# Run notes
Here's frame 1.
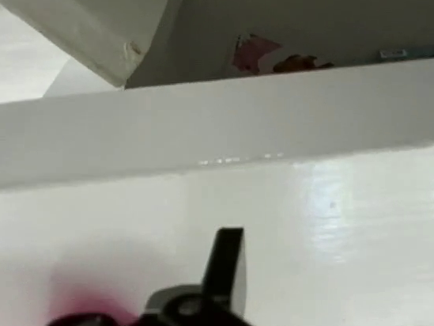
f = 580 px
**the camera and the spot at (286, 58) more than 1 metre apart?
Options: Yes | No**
No

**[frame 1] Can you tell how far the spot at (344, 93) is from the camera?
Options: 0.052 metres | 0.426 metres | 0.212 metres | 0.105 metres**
0.212 metres

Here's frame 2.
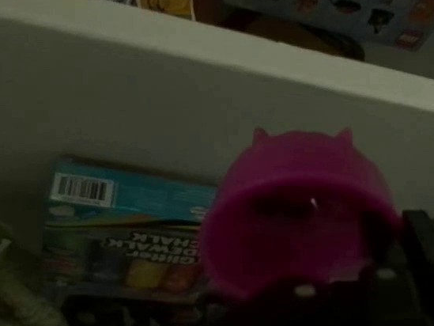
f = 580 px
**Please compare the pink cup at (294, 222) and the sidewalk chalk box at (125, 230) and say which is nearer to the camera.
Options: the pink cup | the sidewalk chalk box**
the pink cup

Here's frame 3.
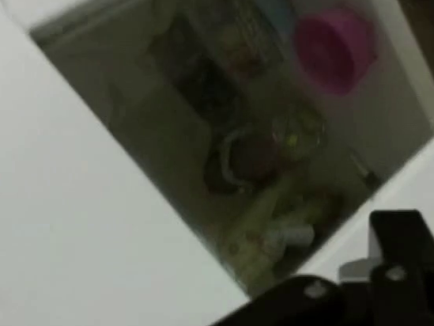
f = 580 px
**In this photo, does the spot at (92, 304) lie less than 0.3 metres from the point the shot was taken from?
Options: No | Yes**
Yes

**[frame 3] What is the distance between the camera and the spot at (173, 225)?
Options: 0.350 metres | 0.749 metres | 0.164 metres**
0.164 metres

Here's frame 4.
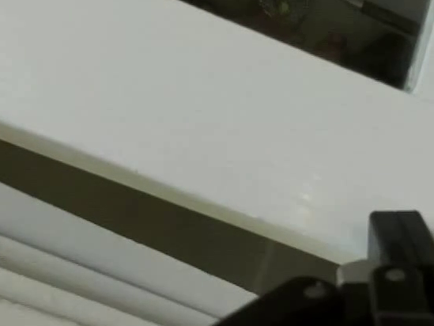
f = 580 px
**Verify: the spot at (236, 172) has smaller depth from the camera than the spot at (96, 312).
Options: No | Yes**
Yes

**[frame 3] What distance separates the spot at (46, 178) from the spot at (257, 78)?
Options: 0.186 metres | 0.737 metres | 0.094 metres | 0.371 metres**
0.371 metres

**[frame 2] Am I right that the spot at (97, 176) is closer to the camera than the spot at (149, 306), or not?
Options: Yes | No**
Yes

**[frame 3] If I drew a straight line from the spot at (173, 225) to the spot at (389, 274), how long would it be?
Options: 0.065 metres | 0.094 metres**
0.065 metres

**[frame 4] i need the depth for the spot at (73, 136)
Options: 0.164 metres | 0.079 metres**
0.164 metres

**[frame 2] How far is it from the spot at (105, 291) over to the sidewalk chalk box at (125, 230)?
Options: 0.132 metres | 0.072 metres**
0.072 metres

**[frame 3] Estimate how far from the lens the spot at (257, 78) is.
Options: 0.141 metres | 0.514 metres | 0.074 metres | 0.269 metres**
0.514 metres

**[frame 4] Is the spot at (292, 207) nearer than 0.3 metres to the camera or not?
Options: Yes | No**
Yes

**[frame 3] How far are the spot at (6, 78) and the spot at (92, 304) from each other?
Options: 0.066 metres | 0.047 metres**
0.066 metres

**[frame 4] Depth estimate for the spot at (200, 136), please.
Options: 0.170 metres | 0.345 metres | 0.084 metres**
0.170 metres

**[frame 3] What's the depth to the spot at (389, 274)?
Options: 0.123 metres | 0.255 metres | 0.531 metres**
0.123 metres

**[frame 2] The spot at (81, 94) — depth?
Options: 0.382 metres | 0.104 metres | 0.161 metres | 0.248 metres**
0.248 metres

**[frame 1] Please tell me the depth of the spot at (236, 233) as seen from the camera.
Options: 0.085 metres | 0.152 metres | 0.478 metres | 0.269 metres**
0.152 metres

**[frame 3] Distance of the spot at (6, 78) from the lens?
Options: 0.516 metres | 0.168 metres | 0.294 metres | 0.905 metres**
0.168 metres

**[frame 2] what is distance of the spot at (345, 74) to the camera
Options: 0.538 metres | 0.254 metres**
0.254 metres

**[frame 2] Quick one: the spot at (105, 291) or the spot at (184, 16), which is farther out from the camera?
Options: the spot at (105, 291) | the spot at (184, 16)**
the spot at (184, 16)

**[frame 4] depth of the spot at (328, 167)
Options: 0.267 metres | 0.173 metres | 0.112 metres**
0.173 metres

